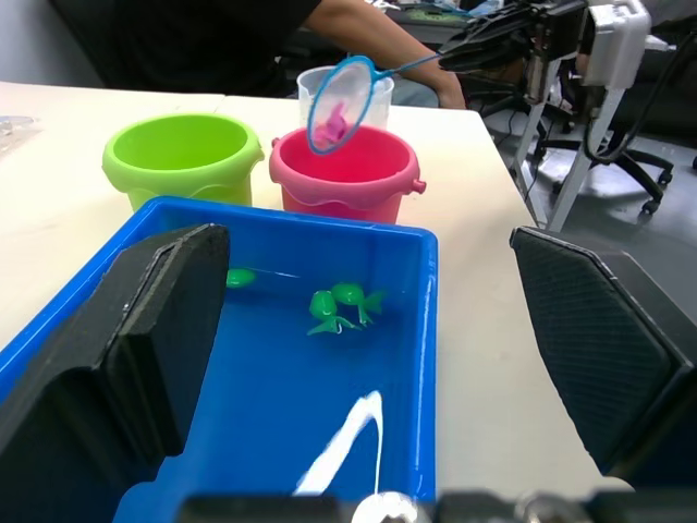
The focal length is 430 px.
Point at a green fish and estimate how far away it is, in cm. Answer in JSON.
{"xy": [346, 293], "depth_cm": 28.1}
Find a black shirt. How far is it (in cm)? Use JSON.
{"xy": [187, 32], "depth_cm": 80.3}
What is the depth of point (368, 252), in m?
0.27
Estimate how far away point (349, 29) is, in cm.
83.5
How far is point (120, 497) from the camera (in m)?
0.06
